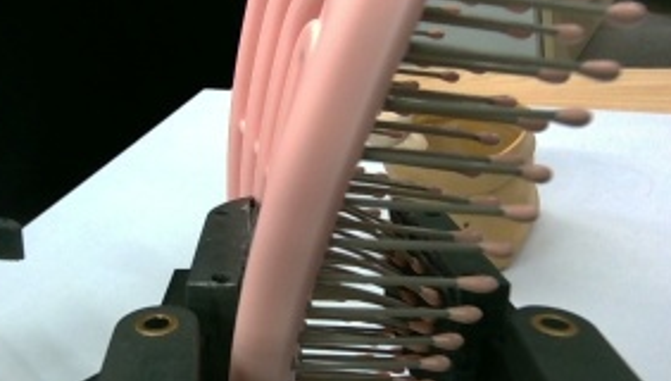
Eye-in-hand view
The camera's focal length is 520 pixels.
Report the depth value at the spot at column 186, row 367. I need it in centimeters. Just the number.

6.0

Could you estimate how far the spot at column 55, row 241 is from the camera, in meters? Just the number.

0.468

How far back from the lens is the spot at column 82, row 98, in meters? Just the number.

1.278

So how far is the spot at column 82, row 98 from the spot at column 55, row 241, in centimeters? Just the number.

94.2

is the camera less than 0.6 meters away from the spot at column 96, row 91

No

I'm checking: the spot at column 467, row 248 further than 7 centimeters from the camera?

Yes

